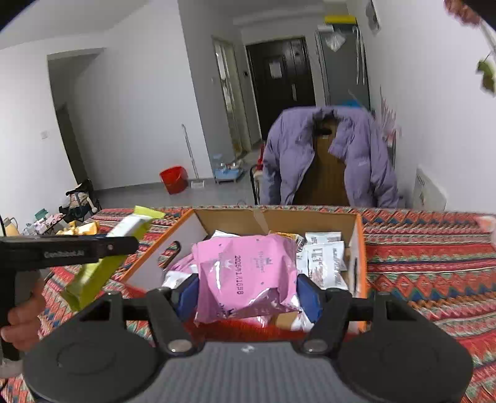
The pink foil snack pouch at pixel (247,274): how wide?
~5.8 cm
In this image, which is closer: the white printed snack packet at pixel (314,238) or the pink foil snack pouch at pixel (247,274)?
the pink foil snack pouch
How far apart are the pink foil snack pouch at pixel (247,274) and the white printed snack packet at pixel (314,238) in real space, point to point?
~26.9 cm
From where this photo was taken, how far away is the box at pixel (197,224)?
~47.5 cm
